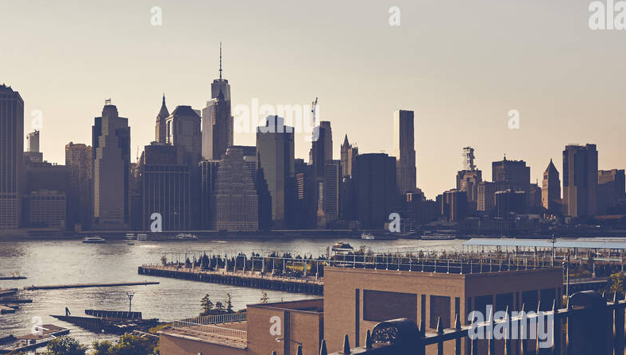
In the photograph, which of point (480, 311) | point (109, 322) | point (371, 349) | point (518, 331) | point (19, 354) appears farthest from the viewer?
point (109, 322)

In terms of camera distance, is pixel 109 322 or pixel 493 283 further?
pixel 109 322

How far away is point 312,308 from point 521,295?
970 centimetres

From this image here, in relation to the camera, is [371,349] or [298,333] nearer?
[371,349]

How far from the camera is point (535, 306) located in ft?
116

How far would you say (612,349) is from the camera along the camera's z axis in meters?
18.3

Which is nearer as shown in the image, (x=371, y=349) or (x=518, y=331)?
(x=371, y=349)

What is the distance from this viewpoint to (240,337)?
35.8m

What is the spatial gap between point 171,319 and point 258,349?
48.1 m

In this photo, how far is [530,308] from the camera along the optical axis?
34531 millimetres

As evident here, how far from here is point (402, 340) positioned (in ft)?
41.5

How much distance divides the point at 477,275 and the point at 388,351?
20783 mm

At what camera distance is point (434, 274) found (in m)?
33.2

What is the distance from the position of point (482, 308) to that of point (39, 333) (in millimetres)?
48040

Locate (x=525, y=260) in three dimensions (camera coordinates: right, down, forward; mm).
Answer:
(17187, 6734, 62368)

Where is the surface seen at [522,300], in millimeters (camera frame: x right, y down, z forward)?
(9267, 5449, 34185)

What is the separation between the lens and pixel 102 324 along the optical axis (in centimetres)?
7395

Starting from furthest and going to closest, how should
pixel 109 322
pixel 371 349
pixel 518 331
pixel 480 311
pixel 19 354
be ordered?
pixel 109 322
pixel 19 354
pixel 480 311
pixel 518 331
pixel 371 349

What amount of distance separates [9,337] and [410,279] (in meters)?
44.0

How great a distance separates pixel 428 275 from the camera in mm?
33320

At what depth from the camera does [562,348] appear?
69.4 feet

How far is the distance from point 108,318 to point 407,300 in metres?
51.2

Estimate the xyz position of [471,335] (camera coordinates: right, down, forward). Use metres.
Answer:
(2.85, 2.85, 13.88)
